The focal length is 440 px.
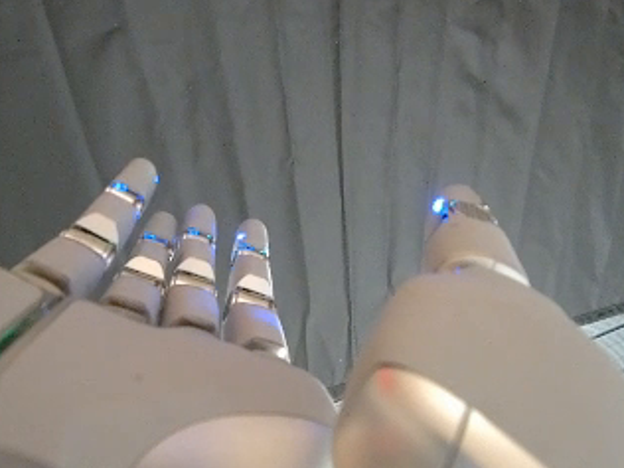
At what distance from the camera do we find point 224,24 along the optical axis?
1.893ft

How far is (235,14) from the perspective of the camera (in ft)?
1.90

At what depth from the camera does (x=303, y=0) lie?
0.60m

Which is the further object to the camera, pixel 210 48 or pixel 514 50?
pixel 514 50

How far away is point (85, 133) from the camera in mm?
563

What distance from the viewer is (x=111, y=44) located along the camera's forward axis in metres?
0.53

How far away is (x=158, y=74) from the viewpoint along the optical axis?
1.869 ft

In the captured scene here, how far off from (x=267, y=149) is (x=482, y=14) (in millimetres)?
404

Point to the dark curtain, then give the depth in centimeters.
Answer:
(245,34), 59.2 centimeters

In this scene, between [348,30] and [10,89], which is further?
[348,30]

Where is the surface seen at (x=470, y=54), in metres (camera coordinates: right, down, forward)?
(0.261, -0.277, 0.746)

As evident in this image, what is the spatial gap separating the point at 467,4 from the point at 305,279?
0.49m

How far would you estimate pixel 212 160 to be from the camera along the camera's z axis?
0.65m

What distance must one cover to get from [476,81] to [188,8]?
0.49 metres

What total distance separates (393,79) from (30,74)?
0.52 meters

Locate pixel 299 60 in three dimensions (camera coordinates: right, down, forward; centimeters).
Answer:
(-2.2, -23.6, 63.7)

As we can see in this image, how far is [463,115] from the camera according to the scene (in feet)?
2.60

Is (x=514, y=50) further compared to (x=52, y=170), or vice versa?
(x=514, y=50)
